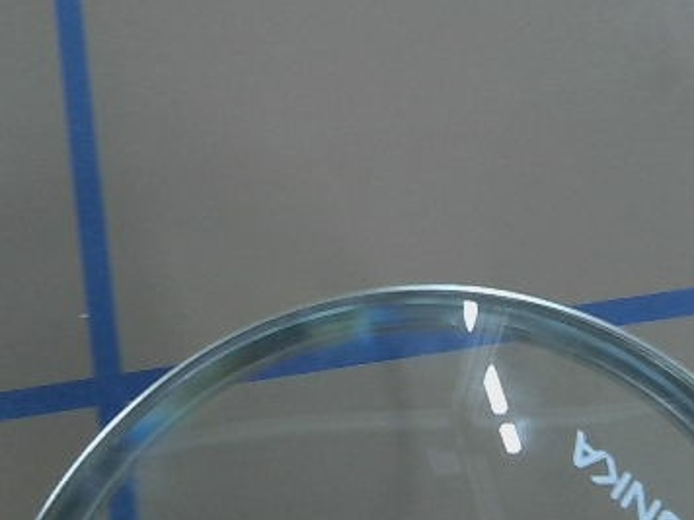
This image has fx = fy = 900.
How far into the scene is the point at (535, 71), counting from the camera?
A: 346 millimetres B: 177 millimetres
A: 346 millimetres

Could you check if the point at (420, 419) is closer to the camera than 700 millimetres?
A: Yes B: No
A: Yes

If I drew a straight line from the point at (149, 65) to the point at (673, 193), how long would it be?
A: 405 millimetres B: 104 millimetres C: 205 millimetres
C: 205 millimetres

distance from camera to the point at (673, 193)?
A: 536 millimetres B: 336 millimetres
B: 336 millimetres

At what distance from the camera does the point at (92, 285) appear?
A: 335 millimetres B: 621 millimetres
A: 335 millimetres

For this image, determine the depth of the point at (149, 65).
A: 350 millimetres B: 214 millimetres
A: 350 millimetres

